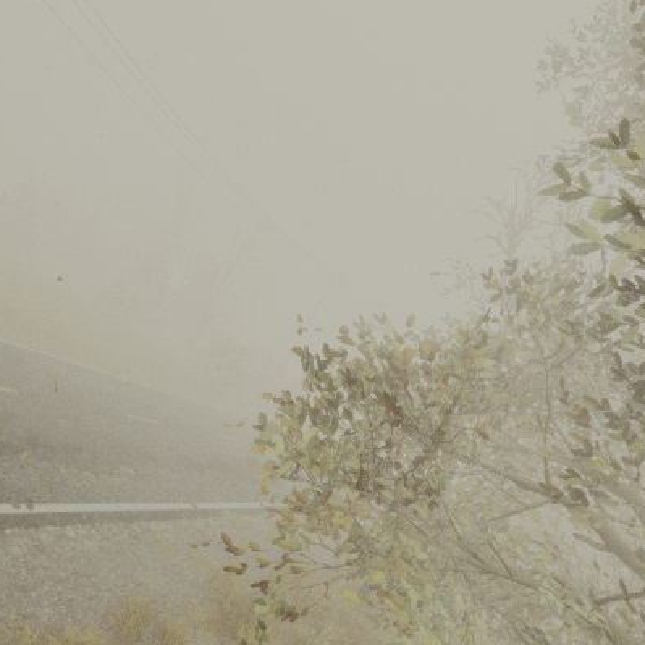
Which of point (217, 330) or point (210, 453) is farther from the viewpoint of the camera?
point (217, 330)

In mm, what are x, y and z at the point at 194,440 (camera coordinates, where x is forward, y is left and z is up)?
(14812, 3837, -3522)

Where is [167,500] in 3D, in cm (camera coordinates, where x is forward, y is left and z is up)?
(969, 307, -350)

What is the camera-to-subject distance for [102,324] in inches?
987

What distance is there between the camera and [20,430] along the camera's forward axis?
27.1 feet

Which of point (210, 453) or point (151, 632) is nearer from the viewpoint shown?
point (151, 632)

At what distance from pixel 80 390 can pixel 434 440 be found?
10.1 meters

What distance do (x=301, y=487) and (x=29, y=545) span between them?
12685mm

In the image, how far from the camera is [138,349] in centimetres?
2509

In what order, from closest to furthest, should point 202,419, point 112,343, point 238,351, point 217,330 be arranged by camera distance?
point 202,419 < point 112,343 < point 238,351 < point 217,330

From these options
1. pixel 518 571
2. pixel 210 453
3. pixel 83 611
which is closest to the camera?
pixel 83 611

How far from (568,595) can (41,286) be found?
24.6 meters

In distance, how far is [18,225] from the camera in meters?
33.4

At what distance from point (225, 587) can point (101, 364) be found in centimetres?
1265

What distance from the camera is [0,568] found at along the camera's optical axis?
210 inches

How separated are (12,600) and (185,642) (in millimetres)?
2147

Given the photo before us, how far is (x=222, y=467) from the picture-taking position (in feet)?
45.9

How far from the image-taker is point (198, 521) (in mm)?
10034

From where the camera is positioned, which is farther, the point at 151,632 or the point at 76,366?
the point at 76,366

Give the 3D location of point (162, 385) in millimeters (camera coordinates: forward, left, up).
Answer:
(21397, 6958, -2751)

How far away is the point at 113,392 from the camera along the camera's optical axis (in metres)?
14.5

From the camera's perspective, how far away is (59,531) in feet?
21.9
